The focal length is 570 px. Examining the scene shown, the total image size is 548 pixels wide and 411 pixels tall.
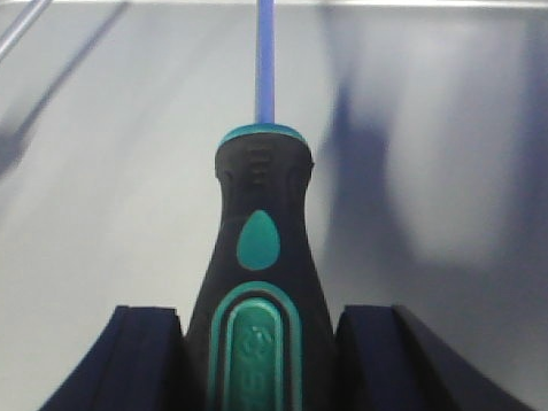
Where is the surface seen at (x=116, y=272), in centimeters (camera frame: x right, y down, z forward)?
(-6.0, 2.6, 21.6)

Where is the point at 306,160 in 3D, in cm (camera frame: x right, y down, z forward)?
(0.8, -1.1, 13.5)

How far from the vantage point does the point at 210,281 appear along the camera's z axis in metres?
0.10

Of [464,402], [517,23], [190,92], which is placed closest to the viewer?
[464,402]

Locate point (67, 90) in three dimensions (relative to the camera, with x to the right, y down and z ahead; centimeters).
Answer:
(-9.7, -5.5, 26.6)

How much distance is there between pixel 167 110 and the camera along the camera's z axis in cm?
24.5

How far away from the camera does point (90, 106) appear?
0.845ft

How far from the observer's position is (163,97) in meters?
0.25

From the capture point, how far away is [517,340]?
16.7 cm

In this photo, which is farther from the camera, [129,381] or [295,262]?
[295,262]

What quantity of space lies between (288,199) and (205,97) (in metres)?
0.13

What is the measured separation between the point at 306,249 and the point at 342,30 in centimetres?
15.2

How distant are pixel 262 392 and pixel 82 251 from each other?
6.10 inches

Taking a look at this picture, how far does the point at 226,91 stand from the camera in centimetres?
24.0

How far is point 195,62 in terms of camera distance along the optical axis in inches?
9.94

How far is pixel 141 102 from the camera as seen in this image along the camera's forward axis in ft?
0.82

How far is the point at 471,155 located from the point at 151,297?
0.406 ft

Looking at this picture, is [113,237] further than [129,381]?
Yes

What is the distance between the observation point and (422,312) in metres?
0.18

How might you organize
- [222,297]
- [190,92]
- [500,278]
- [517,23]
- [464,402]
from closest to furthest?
[464,402], [222,297], [500,278], [517,23], [190,92]

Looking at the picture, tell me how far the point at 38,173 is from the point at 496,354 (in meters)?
0.19

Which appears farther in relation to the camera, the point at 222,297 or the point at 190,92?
the point at 190,92
